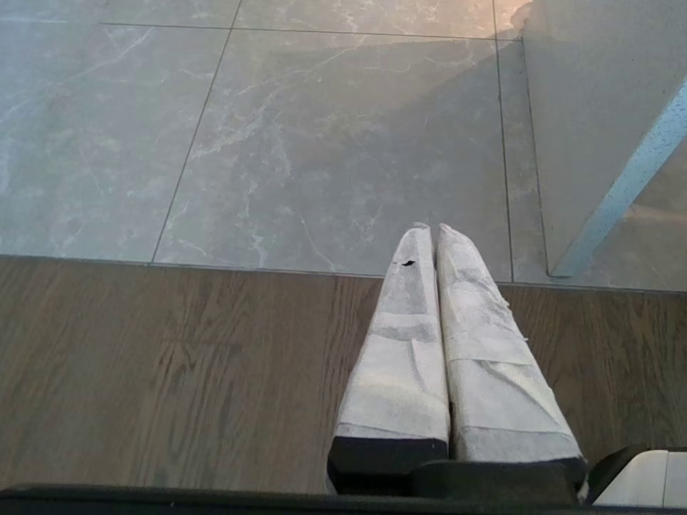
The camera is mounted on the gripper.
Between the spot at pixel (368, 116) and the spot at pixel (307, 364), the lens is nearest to the spot at pixel (307, 364).
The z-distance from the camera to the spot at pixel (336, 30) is 111.4 centimetres.
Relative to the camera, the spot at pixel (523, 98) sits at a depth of 97.3 centimetres.
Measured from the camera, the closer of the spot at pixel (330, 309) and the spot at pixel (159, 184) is the spot at pixel (330, 309).
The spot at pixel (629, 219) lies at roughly 80.5 centimetres from the camera.
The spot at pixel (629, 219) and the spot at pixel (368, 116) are 55.0 centimetres apart.
